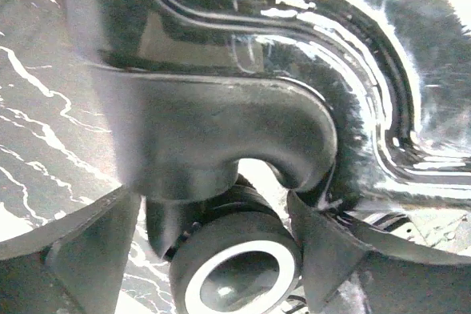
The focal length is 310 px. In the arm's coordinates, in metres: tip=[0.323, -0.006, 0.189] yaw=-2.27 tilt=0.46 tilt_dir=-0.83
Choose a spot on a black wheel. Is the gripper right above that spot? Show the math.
Black wheel: pixel (237, 267)
Spot straight below the gripper: (212, 193)
Error right in the picture ≈ 0.007 m
Error up in the picture ≈ -0.003 m
Picture right, in the arm's axes = (cos(yaw), sin(yaw)) = (cos(-2.27), sin(-2.27)) = (-0.644, -0.765)
Picture up, in the arm's axes = (-sin(yaw), cos(yaw)) = (0.765, -0.644)
Move = error right × picture right + error up × picture up = 0.007 × (-0.644, -0.765) + (-0.003) × (0.765, -0.644) = (-0.007, -0.003) m
New position = tip + move = (0.323, -0.006) + (-0.007, -0.003) = (0.316, -0.009) m
Length of the move = √((-0.007)² + (-0.003)²) = 0.008 m
Lined up (within 0.02 m)? 0.008 < 0.02, so yes
